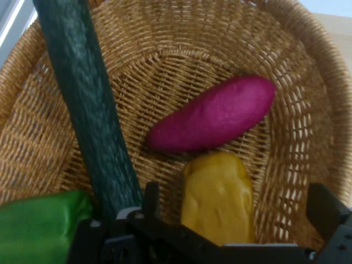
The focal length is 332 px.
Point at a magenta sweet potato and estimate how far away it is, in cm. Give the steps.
Location: (214, 116)
Opposite edges: (161, 151), (272, 82)
Span in pixels = sqrt((272 - 161)^2 + (151 - 82)^2) = 131 px
True span: about 10.8 cm
Depth = focal length * true span / span in pixels = 332 * 10.8 / 131 = 27.4 cm
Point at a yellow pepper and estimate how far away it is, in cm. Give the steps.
Location: (219, 192)
Opposite edges: (182, 201), (252, 197)
Span in pixels = sqrt((252 - 182)^2 + (201 - 197)^2) = 70 px
True span: about 5.0 cm
Depth = focal length * true span / span in pixels = 332 * 5.0 / 70 = 23.7 cm
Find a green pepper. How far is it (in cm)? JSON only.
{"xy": [44, 225], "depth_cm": 23.6}
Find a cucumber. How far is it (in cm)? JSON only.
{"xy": [88, 110], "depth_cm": 23.3}
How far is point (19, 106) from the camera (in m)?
0.281
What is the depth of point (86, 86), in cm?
23.1
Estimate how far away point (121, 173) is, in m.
0.243
